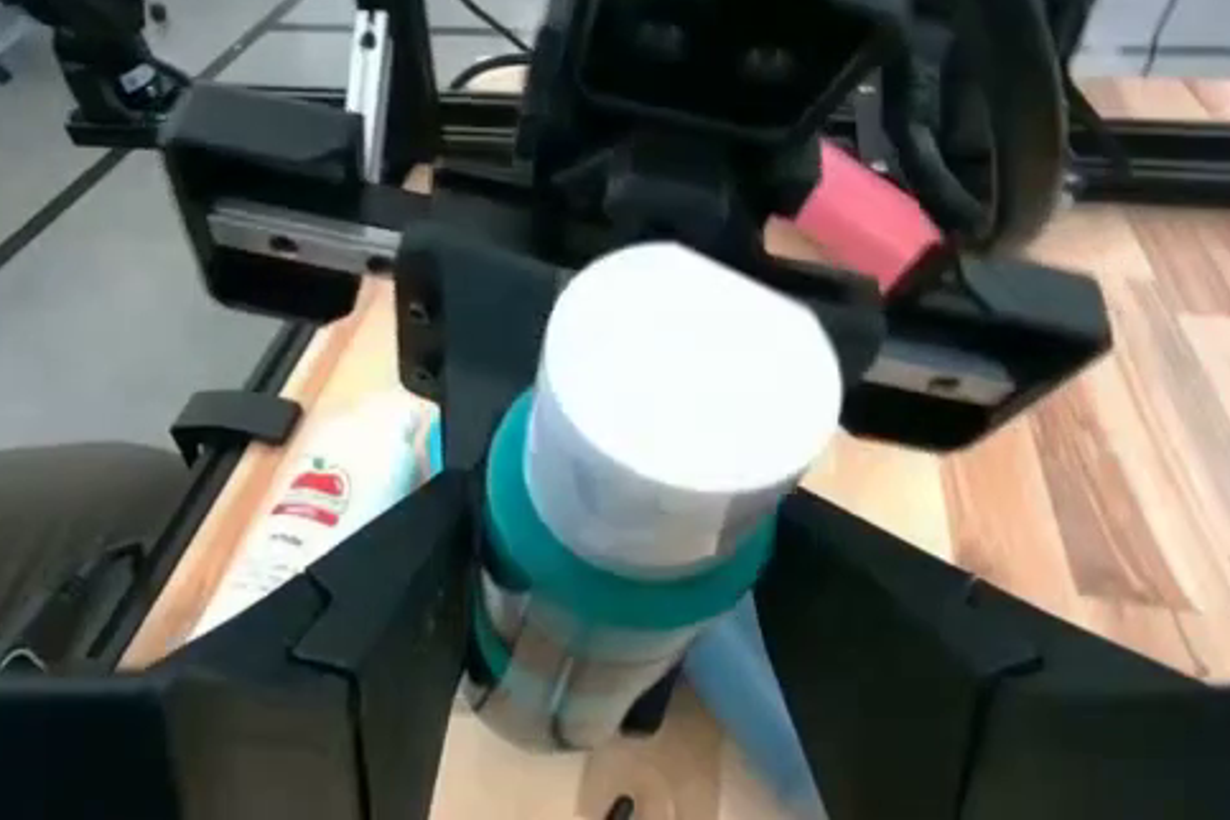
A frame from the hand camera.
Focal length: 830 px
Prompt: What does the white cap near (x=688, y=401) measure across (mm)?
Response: 24 mm.

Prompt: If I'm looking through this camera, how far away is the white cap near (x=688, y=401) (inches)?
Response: 2.8 in.

